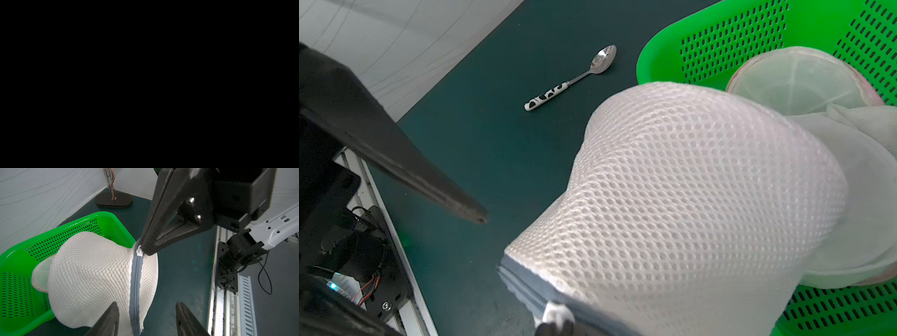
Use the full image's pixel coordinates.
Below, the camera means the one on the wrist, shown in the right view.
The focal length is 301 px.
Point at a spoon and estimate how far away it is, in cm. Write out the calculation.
Pixel: (572, 82)
Edges: (532, 110), (616, 50)
Span in pixels = √((616 − 532)² + (110 − 50)²) = 103 px
Physical span ≈ 17.1 cm
Depth = focal length × physical span ÷ span in pixels = 301 × 17.1 ÷ 103 = 50.0 cm
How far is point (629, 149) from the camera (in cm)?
13.5
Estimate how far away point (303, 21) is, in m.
0.518
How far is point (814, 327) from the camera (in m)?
0.282
